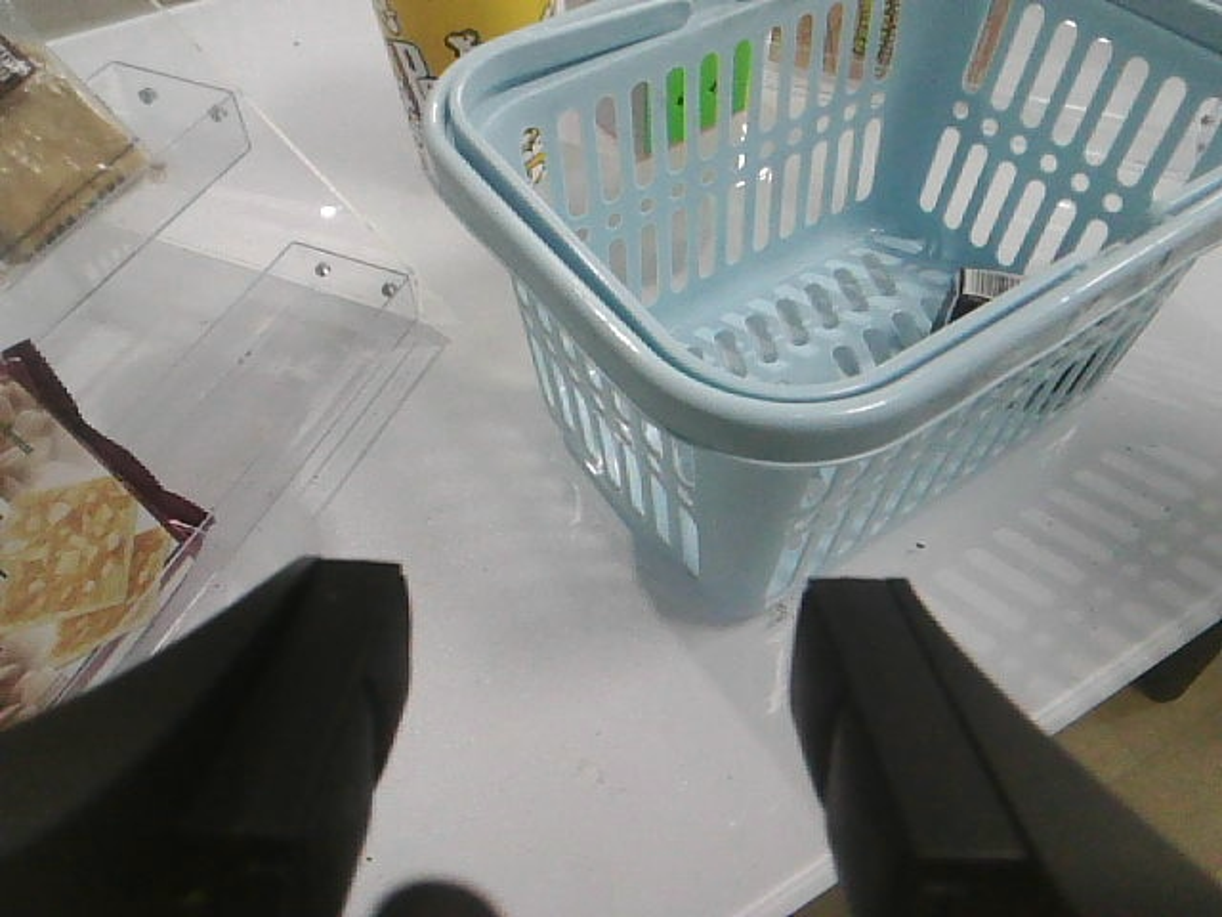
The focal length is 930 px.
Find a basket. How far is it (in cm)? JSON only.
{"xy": [736, 199], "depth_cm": 49.4}
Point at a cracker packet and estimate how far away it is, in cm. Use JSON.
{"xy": [100, 543], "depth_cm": 38.6}
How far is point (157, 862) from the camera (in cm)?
7.3
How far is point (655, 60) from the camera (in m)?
0.408
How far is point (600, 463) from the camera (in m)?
0.435
